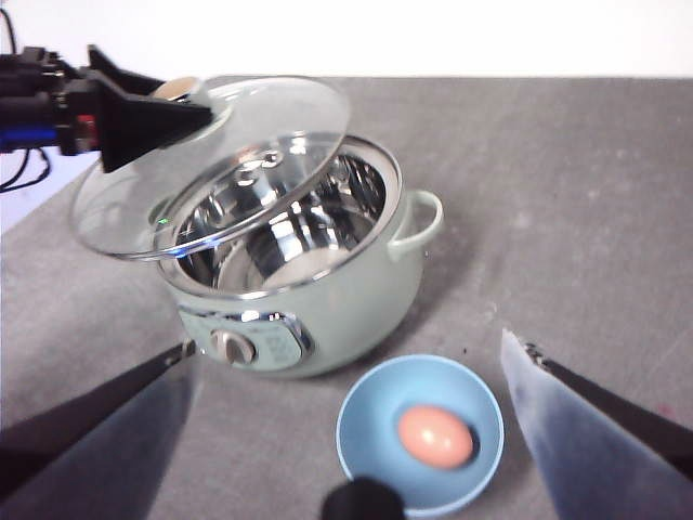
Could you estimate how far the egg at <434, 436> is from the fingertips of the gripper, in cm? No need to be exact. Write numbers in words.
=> Twenty-six centimetres.
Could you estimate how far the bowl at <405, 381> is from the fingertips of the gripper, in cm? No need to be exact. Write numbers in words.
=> Twenty-eight centimetres.
